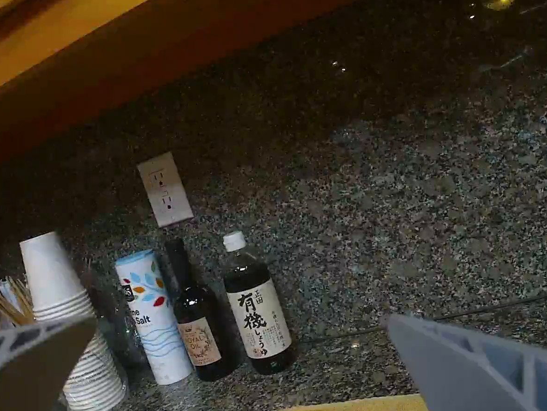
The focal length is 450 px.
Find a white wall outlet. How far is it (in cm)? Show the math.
Position in the image: (159, 174)
Edges: (153, 158), (176, 221)
Size in the image = sqrt((176 - 153)^2 + (221 - 158)^2) = 67 px
Real size: about 11.1 cm
Distance from the camera = focal length * real size / size in the image = 450 * 11.1 / 67 = 74.6 cm
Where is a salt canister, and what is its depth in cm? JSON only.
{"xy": [139, 273], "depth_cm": 70.2}
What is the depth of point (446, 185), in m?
0.589
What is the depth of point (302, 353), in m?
0.667
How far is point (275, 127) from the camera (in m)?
0.656
